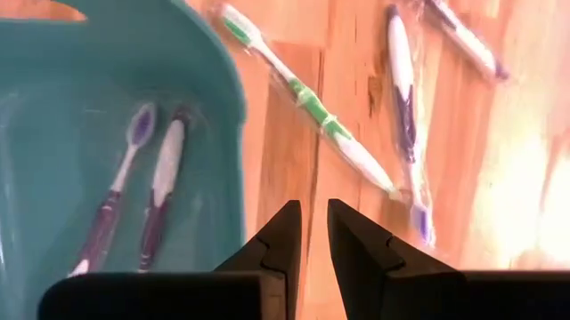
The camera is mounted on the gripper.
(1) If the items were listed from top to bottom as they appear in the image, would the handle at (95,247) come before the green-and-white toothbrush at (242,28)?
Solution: no
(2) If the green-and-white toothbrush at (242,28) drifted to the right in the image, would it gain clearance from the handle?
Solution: yes
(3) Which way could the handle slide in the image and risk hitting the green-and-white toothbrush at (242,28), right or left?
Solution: right
